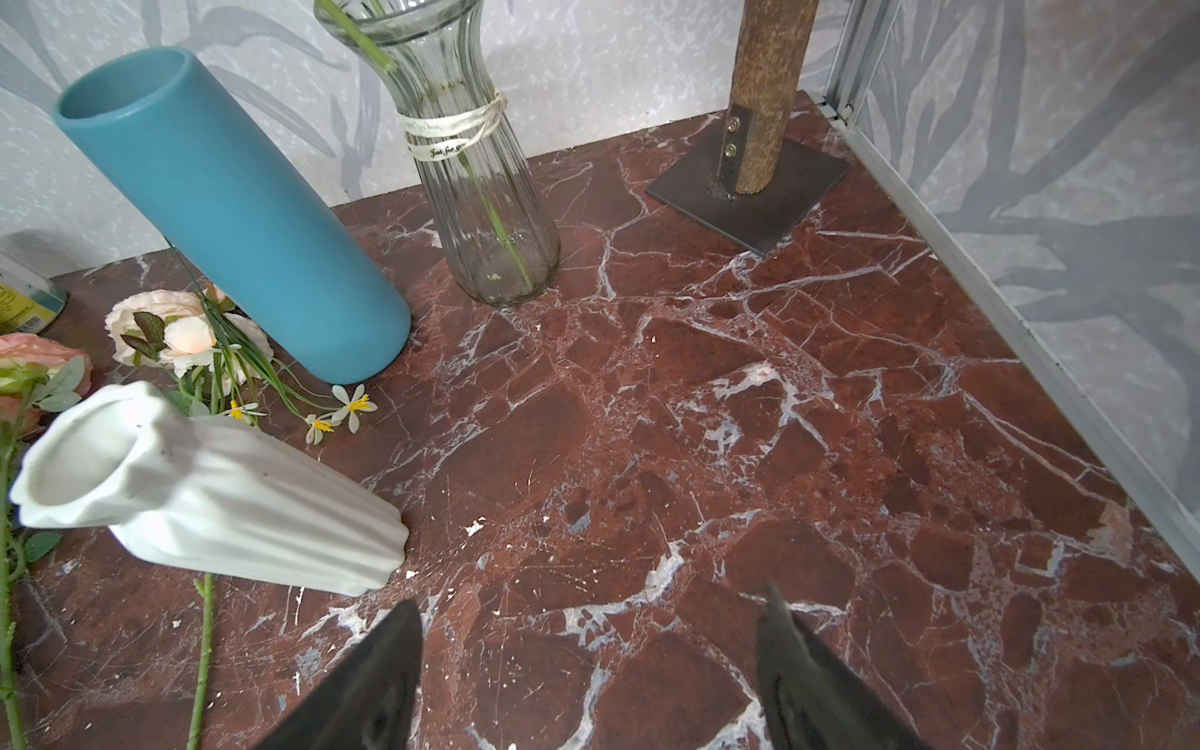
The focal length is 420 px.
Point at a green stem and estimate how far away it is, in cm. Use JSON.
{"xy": [202, 587], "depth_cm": 30.2}
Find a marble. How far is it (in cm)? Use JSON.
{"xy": [714, 423], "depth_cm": 31.5}
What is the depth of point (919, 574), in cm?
25.2
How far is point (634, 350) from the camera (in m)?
0.355
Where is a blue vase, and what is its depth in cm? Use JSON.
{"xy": [152, 118], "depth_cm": 20.5}
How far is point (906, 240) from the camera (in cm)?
37.0
